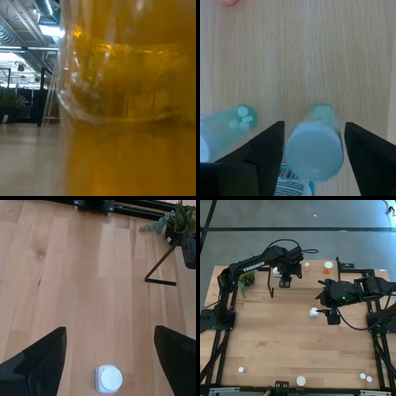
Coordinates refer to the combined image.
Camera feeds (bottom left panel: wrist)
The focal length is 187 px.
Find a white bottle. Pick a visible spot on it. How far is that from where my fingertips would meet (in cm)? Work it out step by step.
Where the fingertips would meet: at (113, 333), depth ≈ 10.9 cm
White bottle: at (109, 377), depth ≈ 32.4 cm
Ahead = object depth - fingertip depth = 32.4 - 10.9 = 21.5 cm
Right of the fingertips ≈ 1.5 cm
Down from the fingertips ≈ 11.4 cm
Total distance = sqrt(ahead^2 + right^2 + down^2) = sqrt(21.5^2 + 1.5^2 + 11.4^2) = 24.4 cm
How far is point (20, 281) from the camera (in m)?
0.459
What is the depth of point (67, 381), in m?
0.389
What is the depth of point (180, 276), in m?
0.358
